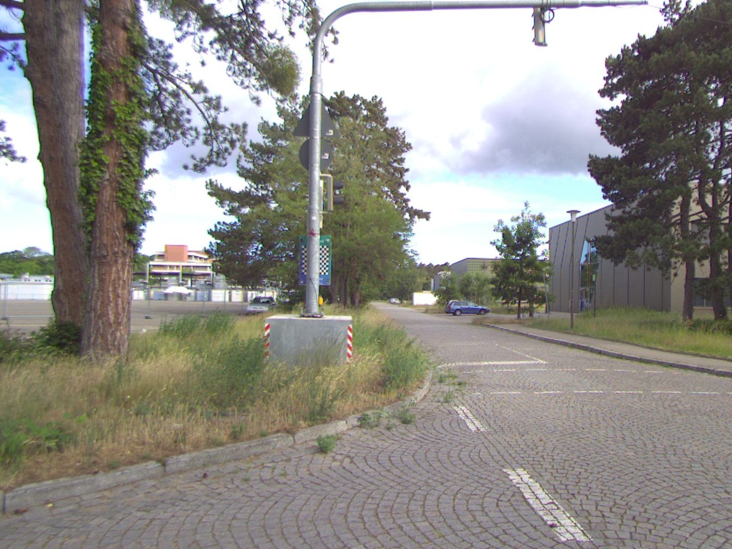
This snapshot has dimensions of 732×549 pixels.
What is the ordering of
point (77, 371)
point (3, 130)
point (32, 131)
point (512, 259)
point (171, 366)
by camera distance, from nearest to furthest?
point (77, 371) → point (171, 366) → point (32, 131) → point (3, 130) → point (512, 259)

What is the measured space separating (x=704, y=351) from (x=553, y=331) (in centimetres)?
862

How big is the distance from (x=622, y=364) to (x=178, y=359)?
9.69 meters

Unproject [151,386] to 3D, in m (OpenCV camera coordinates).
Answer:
(-2.58, 1.31, 6.94)

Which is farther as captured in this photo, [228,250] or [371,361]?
[228,250]

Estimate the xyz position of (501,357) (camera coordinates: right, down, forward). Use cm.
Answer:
(344, 201, 1348)

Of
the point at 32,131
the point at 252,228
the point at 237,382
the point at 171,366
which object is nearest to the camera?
the point at 237,382

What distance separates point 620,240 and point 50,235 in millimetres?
23446

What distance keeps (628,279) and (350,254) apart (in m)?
23.7

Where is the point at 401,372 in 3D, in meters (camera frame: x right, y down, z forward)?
(0.55, 1.43, 8.22)

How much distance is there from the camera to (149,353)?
9.14m

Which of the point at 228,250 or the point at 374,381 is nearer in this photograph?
the point at 374,381

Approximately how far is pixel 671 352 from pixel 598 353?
197cm

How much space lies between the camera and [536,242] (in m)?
36.1

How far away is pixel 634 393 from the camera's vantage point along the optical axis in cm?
836

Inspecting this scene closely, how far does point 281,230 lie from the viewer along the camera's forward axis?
45153mm

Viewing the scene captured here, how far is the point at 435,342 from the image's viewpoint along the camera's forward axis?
18.1 m

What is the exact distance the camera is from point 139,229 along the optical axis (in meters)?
9.45

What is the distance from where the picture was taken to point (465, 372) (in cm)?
1113

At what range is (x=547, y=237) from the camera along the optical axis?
117ft

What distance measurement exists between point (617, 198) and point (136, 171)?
25904 mm

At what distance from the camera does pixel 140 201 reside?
9375mm

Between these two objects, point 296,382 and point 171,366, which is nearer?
point 296,382
